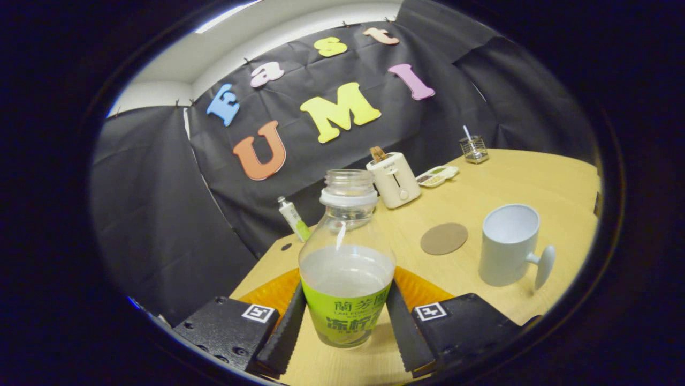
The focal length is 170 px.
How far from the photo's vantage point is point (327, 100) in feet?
2.277

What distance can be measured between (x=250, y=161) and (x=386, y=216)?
688mm

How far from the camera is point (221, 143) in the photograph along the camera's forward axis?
2.335 ft

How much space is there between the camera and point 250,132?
28.02 inches

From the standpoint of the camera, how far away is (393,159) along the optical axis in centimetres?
46.1

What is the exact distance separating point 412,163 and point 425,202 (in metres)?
0.366

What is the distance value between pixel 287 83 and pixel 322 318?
100.4 cm

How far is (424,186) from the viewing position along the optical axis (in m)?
0.536

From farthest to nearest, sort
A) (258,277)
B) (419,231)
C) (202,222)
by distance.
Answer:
(202,222)
(258,277)
(419,231)

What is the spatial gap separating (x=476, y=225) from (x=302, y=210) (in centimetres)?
68.1

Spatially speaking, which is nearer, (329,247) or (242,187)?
(329,247)

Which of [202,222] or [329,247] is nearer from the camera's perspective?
[329,247]

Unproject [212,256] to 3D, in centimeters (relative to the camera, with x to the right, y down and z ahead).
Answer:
(-59.9, 30.4, 53.6)

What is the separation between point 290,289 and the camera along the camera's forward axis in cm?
9.5

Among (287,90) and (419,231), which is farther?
(287,90)

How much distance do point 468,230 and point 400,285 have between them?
0.777 feet

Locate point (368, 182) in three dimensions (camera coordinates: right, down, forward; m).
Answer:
(0.011, -0.009, 0.091)

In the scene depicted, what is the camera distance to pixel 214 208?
670mm

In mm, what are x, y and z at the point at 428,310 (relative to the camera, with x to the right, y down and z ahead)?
(41, 66, 60)

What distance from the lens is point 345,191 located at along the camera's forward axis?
88 millimetres

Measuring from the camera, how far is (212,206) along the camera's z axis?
662mm

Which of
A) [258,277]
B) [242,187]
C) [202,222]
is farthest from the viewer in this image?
[242,187]

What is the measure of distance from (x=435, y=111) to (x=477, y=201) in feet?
2.121
